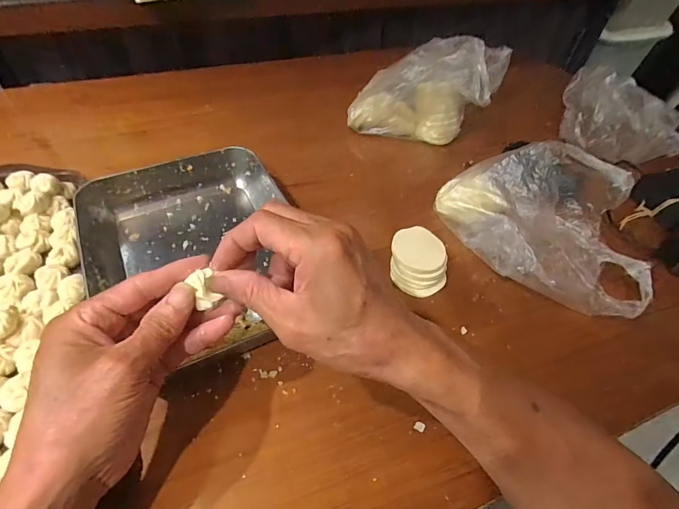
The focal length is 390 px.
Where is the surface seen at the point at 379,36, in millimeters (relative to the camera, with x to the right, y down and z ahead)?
(95, -520, 928)

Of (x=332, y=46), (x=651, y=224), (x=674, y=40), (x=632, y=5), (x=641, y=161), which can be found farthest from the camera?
(x=674, y=40)

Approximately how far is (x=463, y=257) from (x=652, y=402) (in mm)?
278

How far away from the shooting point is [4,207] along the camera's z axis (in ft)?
1.330

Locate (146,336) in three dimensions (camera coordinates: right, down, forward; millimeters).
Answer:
(-115, 49, 232)

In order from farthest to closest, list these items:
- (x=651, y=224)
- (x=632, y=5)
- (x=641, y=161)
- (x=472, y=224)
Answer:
(x=632, y=5)
(x=641, y=161)
(x=651, y=224)
(x=472, y=224)

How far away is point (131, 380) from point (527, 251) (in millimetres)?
361

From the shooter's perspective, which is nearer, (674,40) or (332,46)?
(332,46)

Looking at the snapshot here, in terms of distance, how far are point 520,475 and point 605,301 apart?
0.239 meters

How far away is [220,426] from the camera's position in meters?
0.310

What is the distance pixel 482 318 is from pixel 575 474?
166 mm

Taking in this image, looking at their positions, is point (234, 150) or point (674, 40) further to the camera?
point (674, 40)

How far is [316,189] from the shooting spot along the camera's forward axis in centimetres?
50.8

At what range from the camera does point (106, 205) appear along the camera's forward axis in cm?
43.4

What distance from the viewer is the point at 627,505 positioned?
24.2cm

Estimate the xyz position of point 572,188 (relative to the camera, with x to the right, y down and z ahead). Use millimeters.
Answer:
(279, -80, 467)

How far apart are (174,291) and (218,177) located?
10.27 inches

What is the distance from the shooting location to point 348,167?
531 millimetres

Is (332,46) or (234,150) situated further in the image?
(332,46)

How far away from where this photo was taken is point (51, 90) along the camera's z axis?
62.9cm

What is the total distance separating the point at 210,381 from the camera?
0.330m

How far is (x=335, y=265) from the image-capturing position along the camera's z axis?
0.710ft

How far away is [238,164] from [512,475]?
414 millimetres
